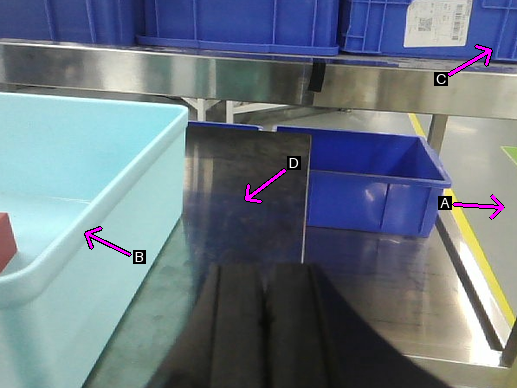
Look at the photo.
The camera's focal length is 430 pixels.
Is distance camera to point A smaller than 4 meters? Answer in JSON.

{"answer": true}

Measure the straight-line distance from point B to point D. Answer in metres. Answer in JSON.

{"answer_m": 0.242}

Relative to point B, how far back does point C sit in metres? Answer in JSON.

{"answer_m": 0.508}

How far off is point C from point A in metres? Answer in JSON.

{"answer_m": 1.634}

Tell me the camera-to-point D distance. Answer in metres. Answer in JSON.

{"answer_m": 0.447}

